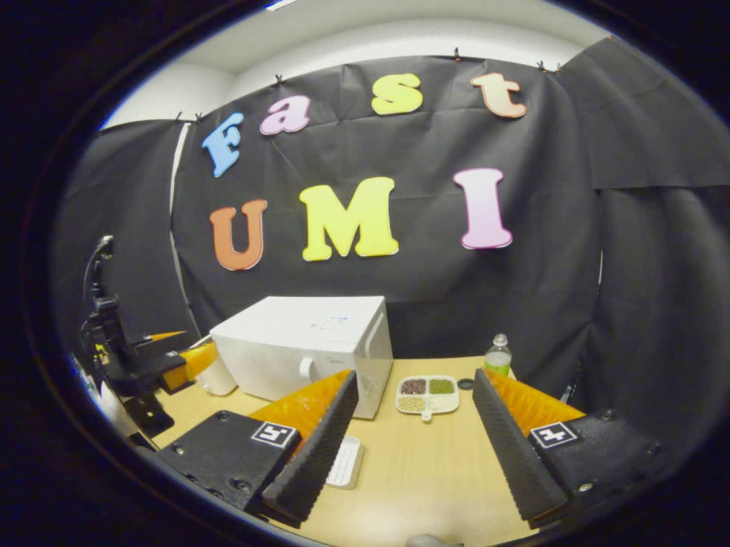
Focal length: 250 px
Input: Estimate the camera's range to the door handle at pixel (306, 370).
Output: Roughly 17.1 inches.
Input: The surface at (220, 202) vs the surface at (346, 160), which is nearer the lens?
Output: The surface at (346, 160).
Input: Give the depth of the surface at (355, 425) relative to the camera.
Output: Roughly 18.6 inches.
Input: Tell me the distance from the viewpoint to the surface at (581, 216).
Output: Roughly 22.8 inches.
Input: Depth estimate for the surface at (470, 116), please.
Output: Roughly 25.8 inches.
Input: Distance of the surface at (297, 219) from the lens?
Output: Roughly 34.8 inches.
